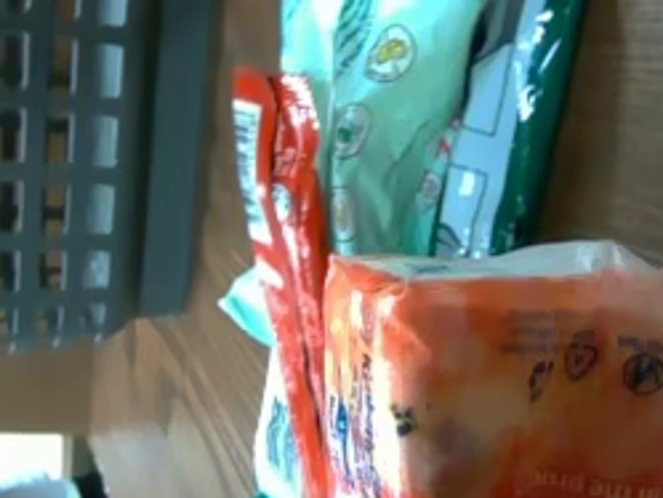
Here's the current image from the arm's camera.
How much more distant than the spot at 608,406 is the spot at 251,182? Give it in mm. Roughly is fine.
Behind the spot at 608,406, at a greater camera distance, sits the spot at 251,182, by 120 millimeters.
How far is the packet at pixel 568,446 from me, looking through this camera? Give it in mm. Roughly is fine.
The scene depth at the packet at pixel 568,446 is 86 millimeters.
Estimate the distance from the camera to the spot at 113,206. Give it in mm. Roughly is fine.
The estimated depth of the spot at 113,206 from the camera is 480 millimeters.
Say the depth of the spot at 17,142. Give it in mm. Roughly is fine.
The camera sees the spot at 17,142 at a depth of 450 millimeters.
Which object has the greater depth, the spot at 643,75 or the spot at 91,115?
Depth comparison of the spot at 643,75 and the spot at 91,115: the farther is the spot at 91,115.
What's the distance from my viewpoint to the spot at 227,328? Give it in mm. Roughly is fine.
Relative to the camera, the spot at 227,328 sits at a depth of 444 millimeters.
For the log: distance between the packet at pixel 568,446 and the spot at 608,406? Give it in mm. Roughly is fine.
Going straight from the packet at pixel 568,446 to the spot at 608,406 covers 6 millimeters.
